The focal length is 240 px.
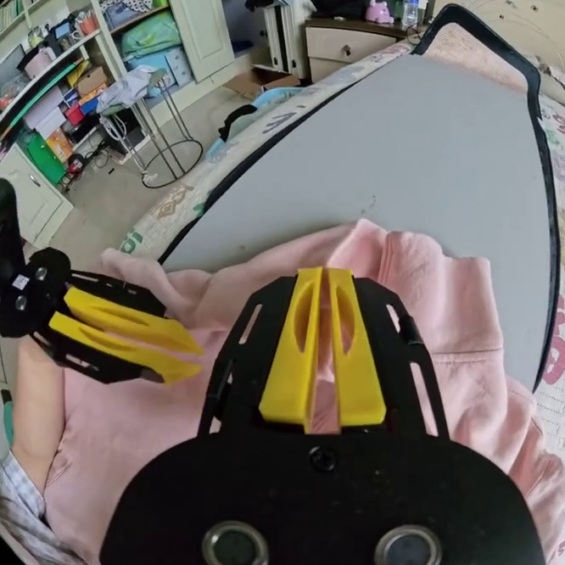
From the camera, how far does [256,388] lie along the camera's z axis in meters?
0.069

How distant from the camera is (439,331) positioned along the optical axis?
16.6 centimetres

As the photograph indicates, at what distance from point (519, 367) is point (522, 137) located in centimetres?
51.2

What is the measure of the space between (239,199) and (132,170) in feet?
4.927

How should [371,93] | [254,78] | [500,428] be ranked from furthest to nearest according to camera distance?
[254,78]
[371,93]
[500,428]

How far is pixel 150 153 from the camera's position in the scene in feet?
4.365

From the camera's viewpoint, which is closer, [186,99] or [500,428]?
[500,428]

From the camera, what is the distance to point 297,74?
1156 millimetres

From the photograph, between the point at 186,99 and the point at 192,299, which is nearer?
the point at 192,299

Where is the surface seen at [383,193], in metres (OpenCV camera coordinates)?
(0.126, -0.114, 0.273)

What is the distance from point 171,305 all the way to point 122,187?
1.522 m

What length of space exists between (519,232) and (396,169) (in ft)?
0.652

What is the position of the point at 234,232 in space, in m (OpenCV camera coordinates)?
(-0.060, -0.061, 0.290)

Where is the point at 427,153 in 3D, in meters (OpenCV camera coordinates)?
(0.217, -0.203, 0.292)

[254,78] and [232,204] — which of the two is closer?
[232,204]

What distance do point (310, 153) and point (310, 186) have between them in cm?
7.1

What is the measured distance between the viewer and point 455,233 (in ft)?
0.759

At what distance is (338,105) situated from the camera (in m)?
0.382

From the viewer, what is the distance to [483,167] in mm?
264

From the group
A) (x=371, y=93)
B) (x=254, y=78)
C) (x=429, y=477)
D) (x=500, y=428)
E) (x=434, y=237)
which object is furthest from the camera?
(x=254, y=78)

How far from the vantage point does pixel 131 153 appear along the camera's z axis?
1342 millimetres

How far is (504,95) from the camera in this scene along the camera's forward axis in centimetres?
36.1

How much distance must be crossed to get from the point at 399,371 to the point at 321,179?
289mm
